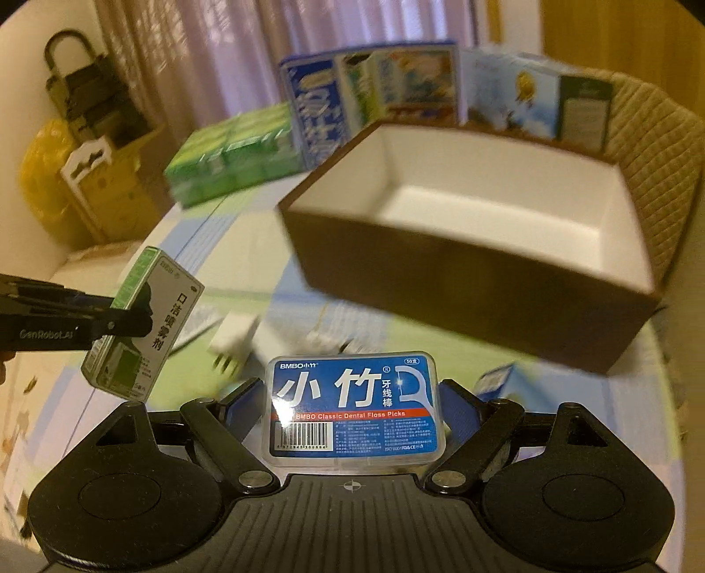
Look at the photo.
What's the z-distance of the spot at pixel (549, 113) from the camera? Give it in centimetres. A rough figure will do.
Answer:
33 cm
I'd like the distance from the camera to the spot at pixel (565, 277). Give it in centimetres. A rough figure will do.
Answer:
20 cm
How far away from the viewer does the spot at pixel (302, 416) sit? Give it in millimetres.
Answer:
128 mm
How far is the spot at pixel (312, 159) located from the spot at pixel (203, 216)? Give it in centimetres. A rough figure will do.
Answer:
23 cm
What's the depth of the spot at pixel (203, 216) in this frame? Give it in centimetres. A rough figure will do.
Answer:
56 cm
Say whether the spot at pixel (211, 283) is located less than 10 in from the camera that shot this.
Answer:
no
